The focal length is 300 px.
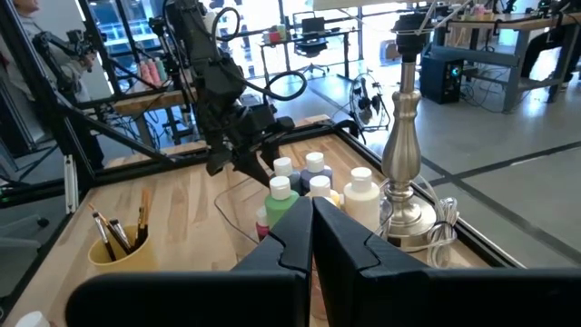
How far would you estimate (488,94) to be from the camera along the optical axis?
3.304m

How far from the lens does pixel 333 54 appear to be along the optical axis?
4.640 metres

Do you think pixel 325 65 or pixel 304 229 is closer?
pixel 304 229

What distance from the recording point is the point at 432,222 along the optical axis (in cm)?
47.9

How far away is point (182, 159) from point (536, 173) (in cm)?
229.9

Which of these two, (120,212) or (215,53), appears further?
(120,212)

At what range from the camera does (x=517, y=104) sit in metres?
3.070

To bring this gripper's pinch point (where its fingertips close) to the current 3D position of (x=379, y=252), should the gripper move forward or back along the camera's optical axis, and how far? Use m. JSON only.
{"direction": "back", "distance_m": 0.044}

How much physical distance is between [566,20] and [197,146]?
10.445ft

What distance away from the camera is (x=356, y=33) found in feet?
14.823

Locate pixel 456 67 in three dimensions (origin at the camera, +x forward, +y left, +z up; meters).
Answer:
(3.093, -1.757, 0.998)

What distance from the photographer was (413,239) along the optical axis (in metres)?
0.464

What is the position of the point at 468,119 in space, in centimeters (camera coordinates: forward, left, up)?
(290.6, -177.6, 42.5)

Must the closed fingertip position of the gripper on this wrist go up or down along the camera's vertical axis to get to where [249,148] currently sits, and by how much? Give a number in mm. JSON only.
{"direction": "up", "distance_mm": 43}

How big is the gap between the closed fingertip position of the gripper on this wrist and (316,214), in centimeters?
1.8

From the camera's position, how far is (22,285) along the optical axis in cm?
51.1

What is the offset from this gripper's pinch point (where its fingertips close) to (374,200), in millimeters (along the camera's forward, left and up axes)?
(283, -102, -32)

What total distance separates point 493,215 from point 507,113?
5.836 feet

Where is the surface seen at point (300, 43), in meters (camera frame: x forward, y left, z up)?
(3.942, -0.154, 1.591)

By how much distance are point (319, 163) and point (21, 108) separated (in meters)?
3.889

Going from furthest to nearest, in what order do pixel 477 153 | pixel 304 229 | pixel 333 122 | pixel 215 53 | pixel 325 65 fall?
pixel 325 65 > pixel 477 153 > pixel 333 122 > pixel 215 53 > pixel 304 229

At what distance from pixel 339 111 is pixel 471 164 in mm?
1431

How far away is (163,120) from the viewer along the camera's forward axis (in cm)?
277.6

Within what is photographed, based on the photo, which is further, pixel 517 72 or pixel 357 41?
pixel 357 41

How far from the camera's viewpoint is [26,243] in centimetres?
178.3

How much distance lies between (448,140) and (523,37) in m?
1.117

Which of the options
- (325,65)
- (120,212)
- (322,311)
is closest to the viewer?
(322,311)
